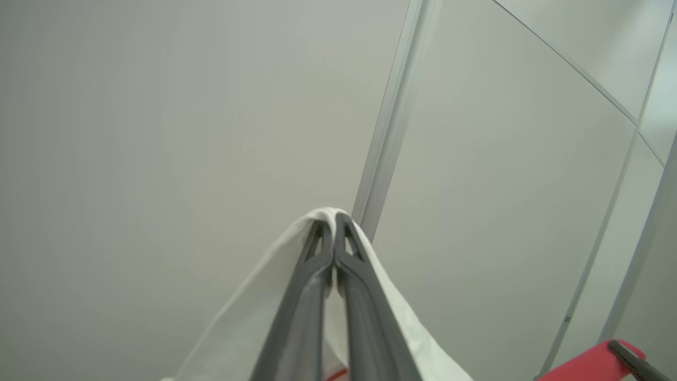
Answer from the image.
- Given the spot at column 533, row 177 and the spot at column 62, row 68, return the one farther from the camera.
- The spot at column 533, row 177
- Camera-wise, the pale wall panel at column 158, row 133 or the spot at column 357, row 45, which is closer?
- The pale wall panel at column 158, row 133
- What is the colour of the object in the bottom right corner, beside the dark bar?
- The object in the bottom right corner is red.
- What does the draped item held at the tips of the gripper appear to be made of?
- It appears to be made of fabric.
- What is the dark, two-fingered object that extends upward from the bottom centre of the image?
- It is a gripper with two narrow fingers.
